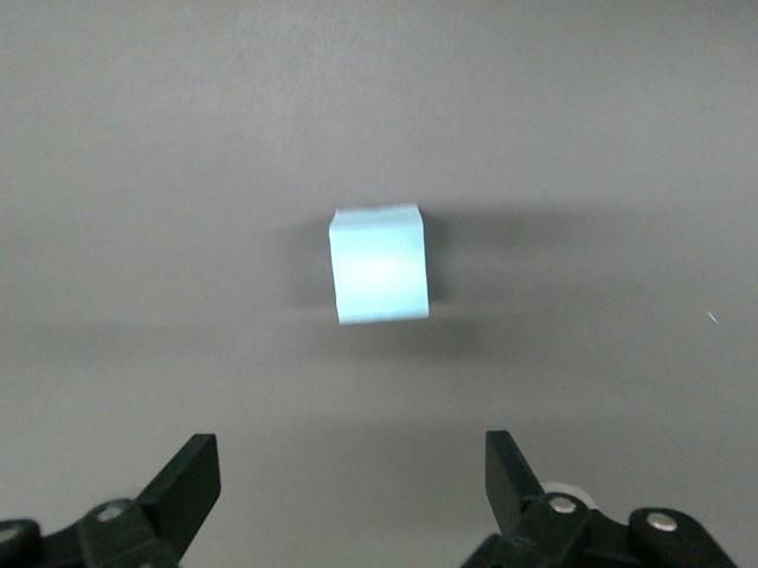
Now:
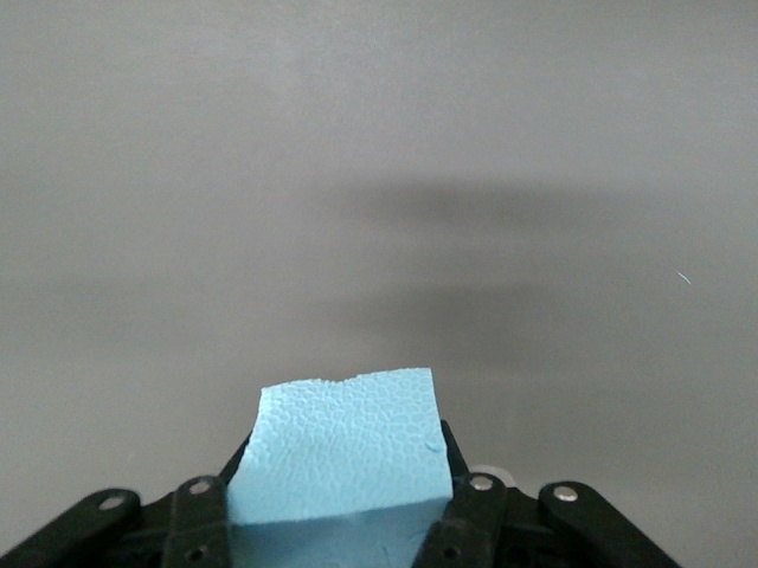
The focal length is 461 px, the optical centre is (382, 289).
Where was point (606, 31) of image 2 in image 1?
[612, 68]
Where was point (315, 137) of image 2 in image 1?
[314, 189]
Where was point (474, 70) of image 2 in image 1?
[476, 113]
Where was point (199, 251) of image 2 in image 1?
[196, 311]
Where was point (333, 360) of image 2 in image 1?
[342, 419]
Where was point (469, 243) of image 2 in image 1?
[481, 290]
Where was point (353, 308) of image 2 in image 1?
[361, 363]
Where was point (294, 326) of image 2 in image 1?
[299, 384]
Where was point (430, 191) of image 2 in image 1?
[437, 238]
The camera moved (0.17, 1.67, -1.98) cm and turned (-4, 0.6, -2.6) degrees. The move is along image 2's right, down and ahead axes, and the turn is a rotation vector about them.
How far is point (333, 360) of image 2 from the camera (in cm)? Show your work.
Match in image 1: (342, 419)
Lens distortion: small
Corrected for the turn = (342, 419) rotated by (4, -0.6, 2.6) degrees = (333, 383)
Disparity in y = 383 - 360 = 23 px
Pixels from centre = 383 - 289 = 94 px
Depth = (focal length * move down - pixels from centre * move ahead) / disparity = (461 * 1.67 - 94 * (-1.98)) / 23 = (769.87 - (-186.12)) / 23 = 955.99 / 23 = 41.6 cm
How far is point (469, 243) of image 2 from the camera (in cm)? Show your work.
Match in image 1: (481, 290)
Lens distortion: small
Corrected for the turn = (481, 290) rotated by (4, -0.6, 2.6) degrees = (477, 262)
Disparity in y = 262 - 243 = 19 px
Pixels from centre = 262 - 289 = -27 px
Depth = (focal length * move down - pixels from centre * move ahead) / disparity = (461 * 1.67 - (-27) * (-1.98)) / 19 = (769.87 - 53.46) / 19 = 716.41 / 19 = 37.7 cm
